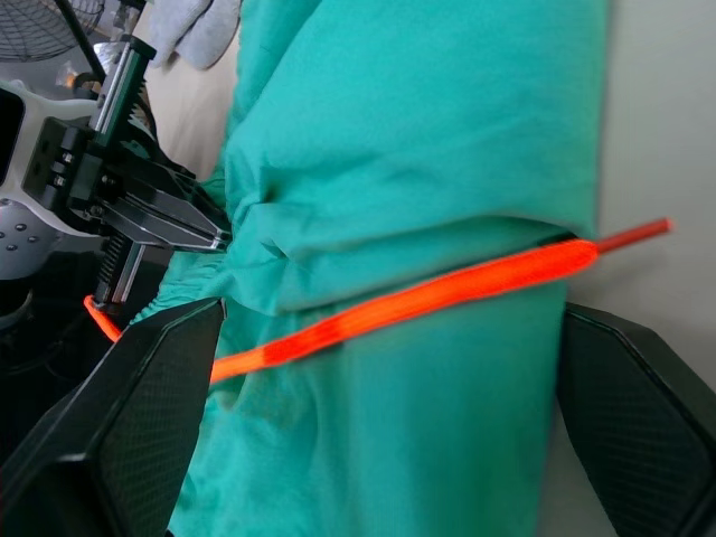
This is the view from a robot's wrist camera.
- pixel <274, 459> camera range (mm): 117
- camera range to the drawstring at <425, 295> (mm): 88
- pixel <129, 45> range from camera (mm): 176
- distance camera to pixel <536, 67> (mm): 85
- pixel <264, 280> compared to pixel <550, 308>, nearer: pixel <550, 308>
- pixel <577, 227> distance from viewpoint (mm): 85
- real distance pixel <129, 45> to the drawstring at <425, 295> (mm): 167
